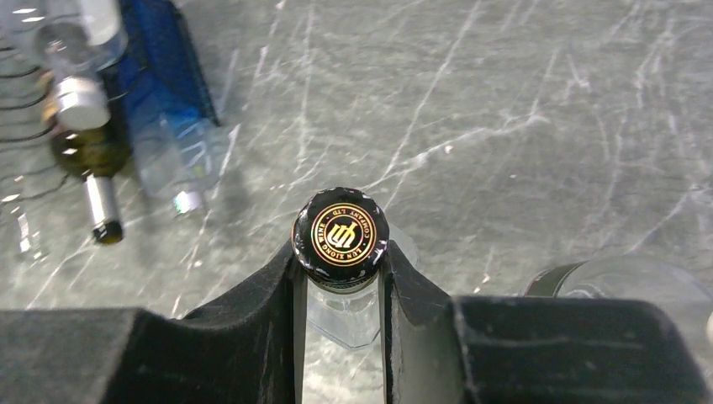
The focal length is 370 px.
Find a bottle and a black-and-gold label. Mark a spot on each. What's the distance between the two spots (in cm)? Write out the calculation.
Bottle: pixel (67, 34), depth ≈ 31.6 cm
Black-and-gold label: pixel (342, 226), depth ≈ 11.0 cm
Offset in the image plane ≈ 29.5 cm
Depth offset = 31.6 - 11.0 = 20.6 cm
Straight-line distance = sqrt(offset in the image plane^2 + depth offset^2) = sqrt(29.5^2 + 20.6^2) = 36.0 cm
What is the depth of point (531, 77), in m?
0.427
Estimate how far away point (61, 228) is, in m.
0.454
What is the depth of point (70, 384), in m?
0.030
